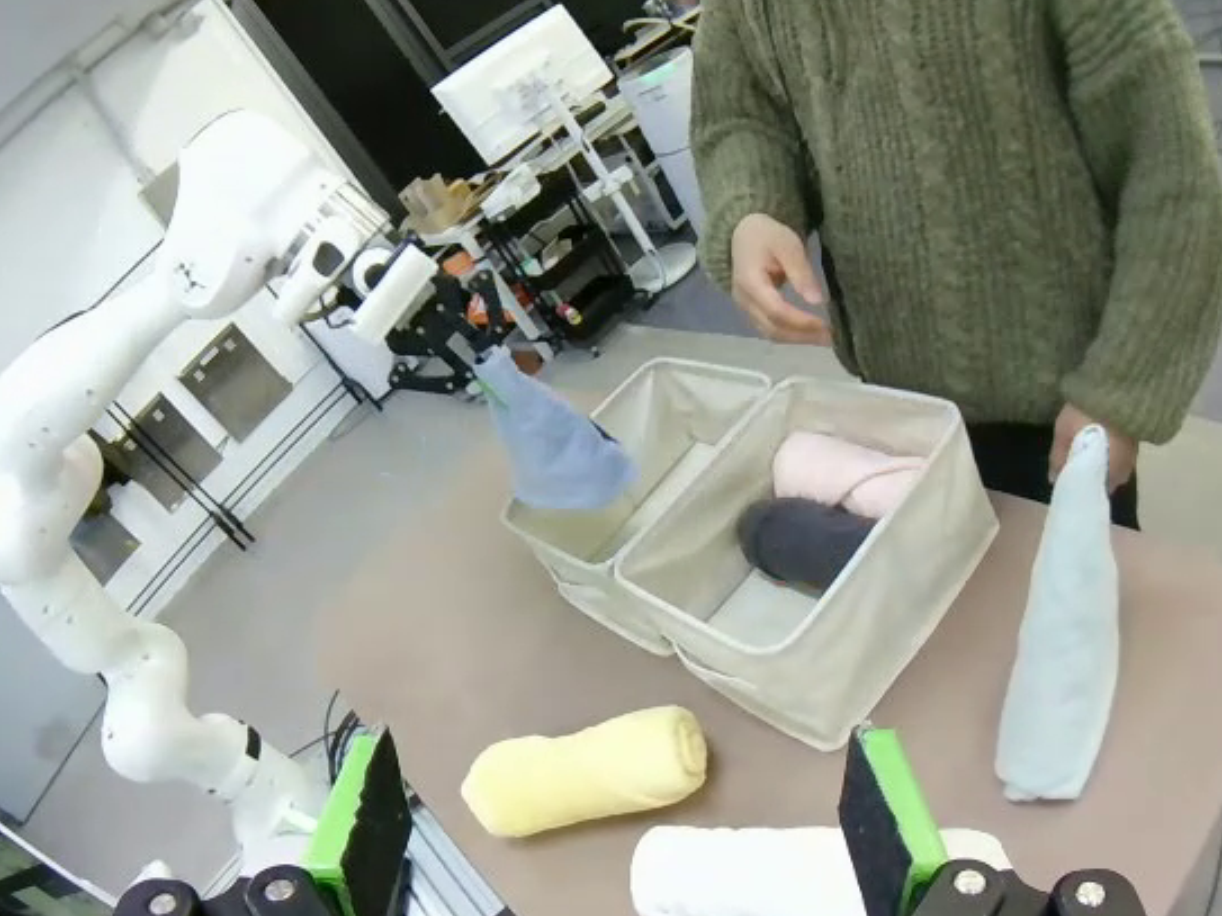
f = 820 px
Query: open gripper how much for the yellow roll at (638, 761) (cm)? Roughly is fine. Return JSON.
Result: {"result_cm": 8}
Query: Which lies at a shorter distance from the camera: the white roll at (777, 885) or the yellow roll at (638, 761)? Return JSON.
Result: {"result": "white roll"}
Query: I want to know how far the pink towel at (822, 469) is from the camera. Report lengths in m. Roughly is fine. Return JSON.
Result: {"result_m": 0.77}
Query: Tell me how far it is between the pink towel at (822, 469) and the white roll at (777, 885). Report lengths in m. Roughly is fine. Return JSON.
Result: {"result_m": 0.41}
